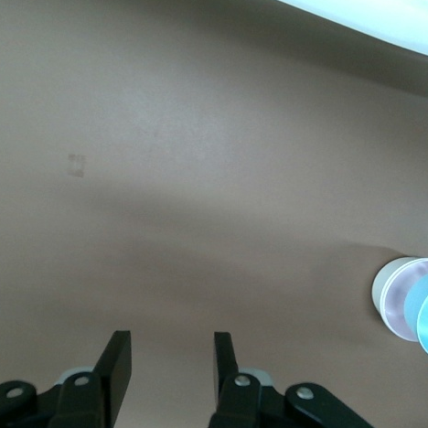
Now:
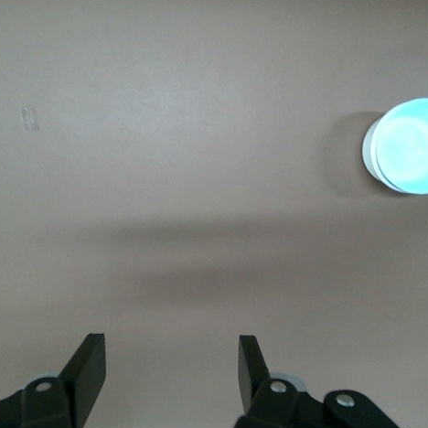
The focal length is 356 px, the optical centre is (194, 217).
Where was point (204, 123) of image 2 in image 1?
[237, 215]
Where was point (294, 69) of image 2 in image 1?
[335, 190]
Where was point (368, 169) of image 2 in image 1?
[372, 296]
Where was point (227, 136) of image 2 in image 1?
[254, 232]
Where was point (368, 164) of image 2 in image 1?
[375, 292]
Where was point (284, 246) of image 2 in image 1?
[276, 345]
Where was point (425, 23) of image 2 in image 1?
out of view
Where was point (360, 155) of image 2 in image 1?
[371, 282]
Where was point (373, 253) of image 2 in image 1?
[355, 374]
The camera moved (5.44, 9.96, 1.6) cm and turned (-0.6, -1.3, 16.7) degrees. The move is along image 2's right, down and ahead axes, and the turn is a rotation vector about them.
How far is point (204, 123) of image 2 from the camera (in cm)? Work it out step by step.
Match in image 1: (237, 215)
Lens distortion: small
Without the rotation = (237, 215) rotated by (0.6, 1.3, -16.7) degrees = (242, 198)
Shift in y = 198 - 123 = 75 px
Pixels from centre = 198 - 217 = -19 px
Depth = (focal length · move down - pixels from centre · move ahead) / shift = (356 · 9.96 - (-19) · 1.6) / 75 = (3545.76 - (-30.4)) / 75 = 3576.16 / 75 = 47.7 cm
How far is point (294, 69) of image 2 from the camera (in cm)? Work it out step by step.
Match in image 1: (335, 190)
Lens distortion: small
Without the rotation = (335, 190) rotated by (0.6, 1.3, -16.7) degrees = (330, 145)
Shift in y = 145 - 69 = 76 px
Pixels from centre = 145 - 217 = -72 px
Depth = (focal length · move down - pixels from centre · move ahead) / shift = (356 · 9.96 - (-72) · 1.6) / 76 = (3545.76 - (-115.2)) / 76 = 3660.96 / 76 = 48.2 cm
